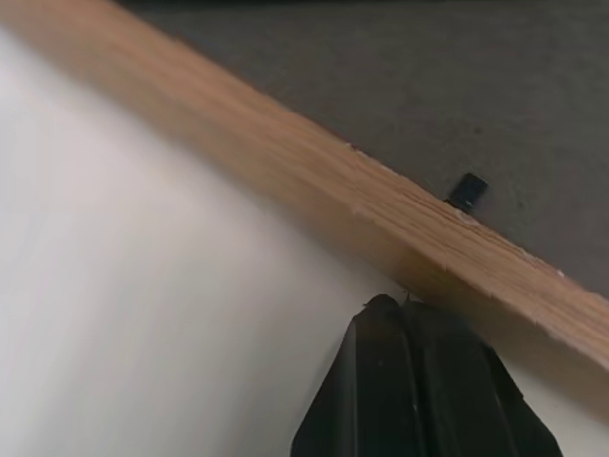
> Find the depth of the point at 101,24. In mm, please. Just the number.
95
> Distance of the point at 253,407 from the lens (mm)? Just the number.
93
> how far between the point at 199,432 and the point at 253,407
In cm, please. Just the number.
1.0
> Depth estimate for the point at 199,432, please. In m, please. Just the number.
0.092
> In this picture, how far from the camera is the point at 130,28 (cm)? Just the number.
9.4
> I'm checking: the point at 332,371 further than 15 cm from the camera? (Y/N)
N.
